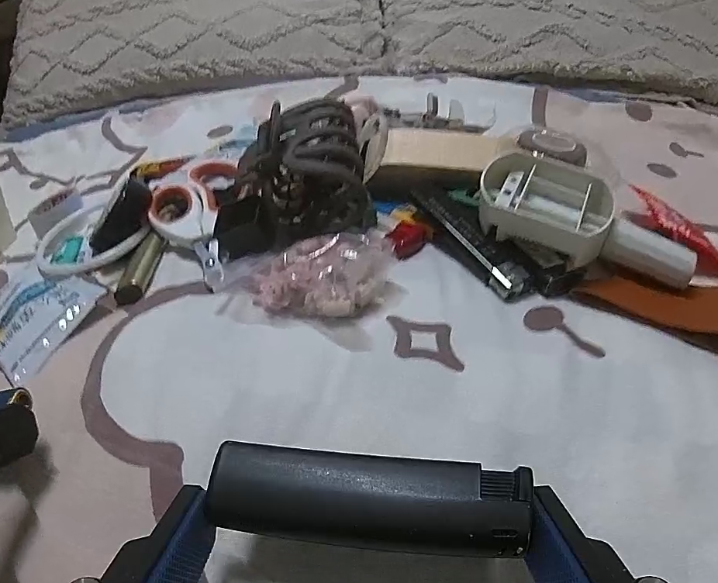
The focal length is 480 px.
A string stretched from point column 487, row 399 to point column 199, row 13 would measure 0.68 m.
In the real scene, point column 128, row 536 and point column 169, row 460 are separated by 0.03 m, point to point.
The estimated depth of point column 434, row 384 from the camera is 0.16 m.
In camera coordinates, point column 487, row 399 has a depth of 0.15 m.
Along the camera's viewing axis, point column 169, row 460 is 0.14 m out.
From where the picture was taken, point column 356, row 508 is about 0.09 m away.
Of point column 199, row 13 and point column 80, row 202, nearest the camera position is point column 80, row 202.
